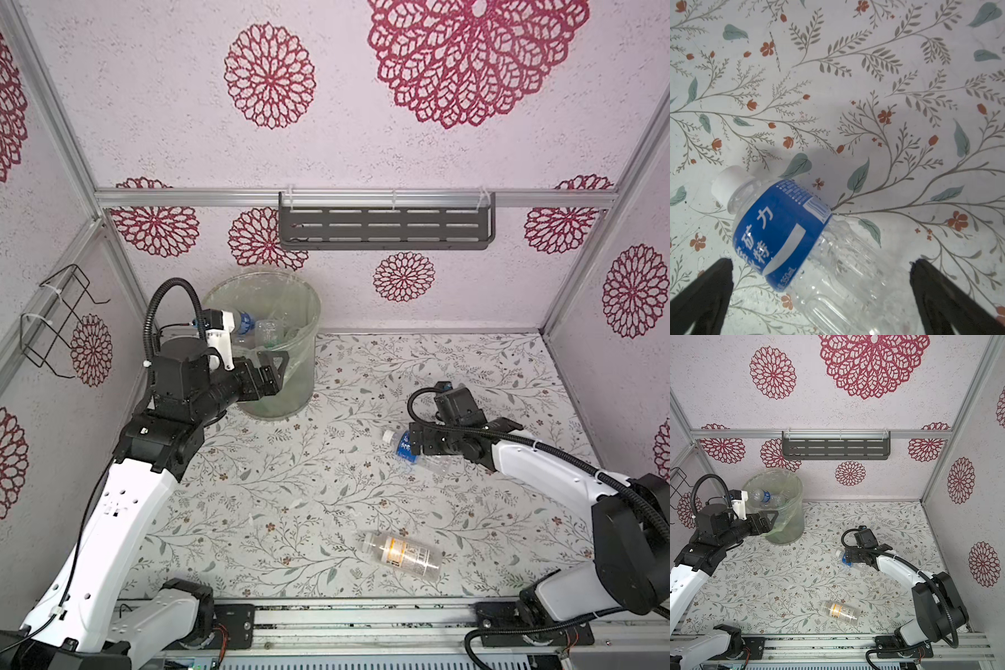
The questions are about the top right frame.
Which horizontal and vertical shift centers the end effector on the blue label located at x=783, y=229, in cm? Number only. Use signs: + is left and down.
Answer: 2.6, -0.1
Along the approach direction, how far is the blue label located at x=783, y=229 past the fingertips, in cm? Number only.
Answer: 2.6
